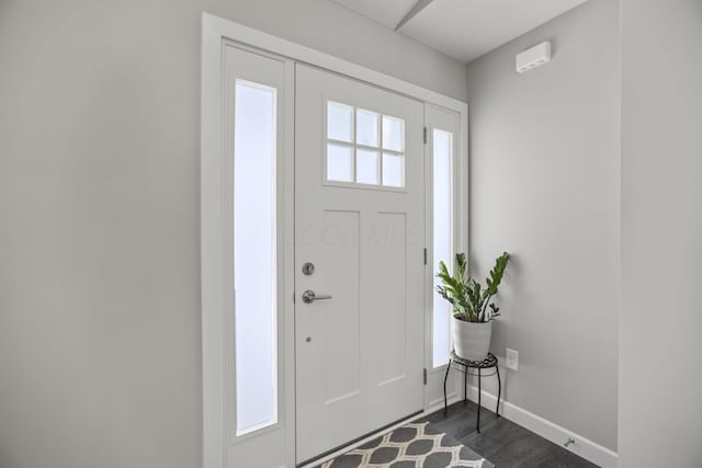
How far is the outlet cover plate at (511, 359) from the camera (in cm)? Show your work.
Edges: (511, 348), (511, 370)
True size ≈ 13.3 cm
Size in the image = 370 − 348 = 22 px
Focal length ≈ 330 px
Distance = focal length × true size ÷ size in the image = 330 × 13.3 ÷ 22 = 199.5 cm
